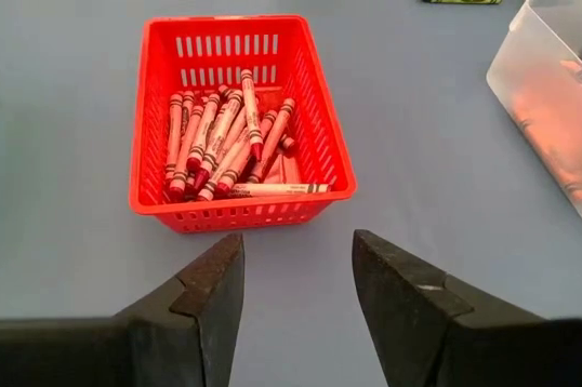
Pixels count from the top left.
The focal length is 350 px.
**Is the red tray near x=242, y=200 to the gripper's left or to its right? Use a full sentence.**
To grasp the red tray, the jaws have to slide left.

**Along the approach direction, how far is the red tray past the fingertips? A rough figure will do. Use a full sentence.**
Along the tool axis, the red tray sits beyond the tool tip by 7 centimeters.

